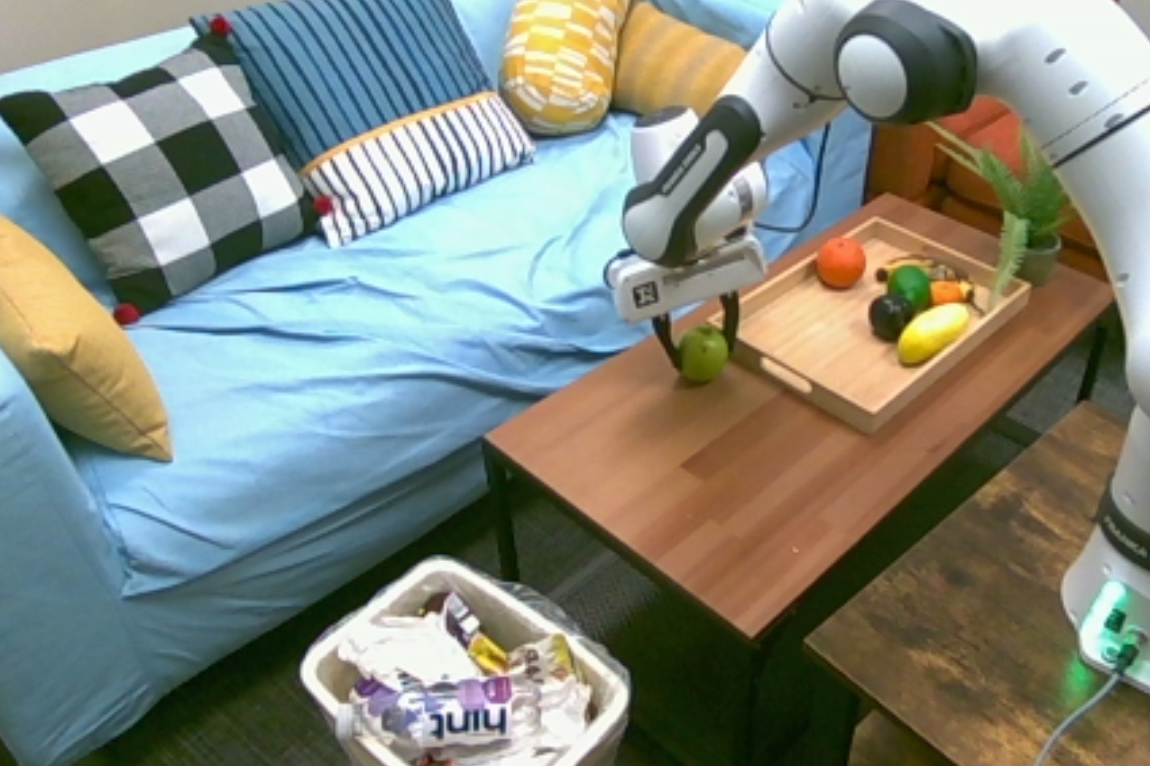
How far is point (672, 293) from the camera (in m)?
1.35
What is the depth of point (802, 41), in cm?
97.1
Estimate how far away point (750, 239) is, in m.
1.34
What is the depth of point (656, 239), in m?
1.16
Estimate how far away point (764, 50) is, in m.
1.02
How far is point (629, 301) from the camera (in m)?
1.34
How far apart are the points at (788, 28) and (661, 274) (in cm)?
43.1
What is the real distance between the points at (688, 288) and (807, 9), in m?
0.48
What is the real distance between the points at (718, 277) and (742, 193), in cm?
19.1
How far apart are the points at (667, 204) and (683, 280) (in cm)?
23.2
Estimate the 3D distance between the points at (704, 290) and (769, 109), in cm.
38.7
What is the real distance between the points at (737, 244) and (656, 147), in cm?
17.8
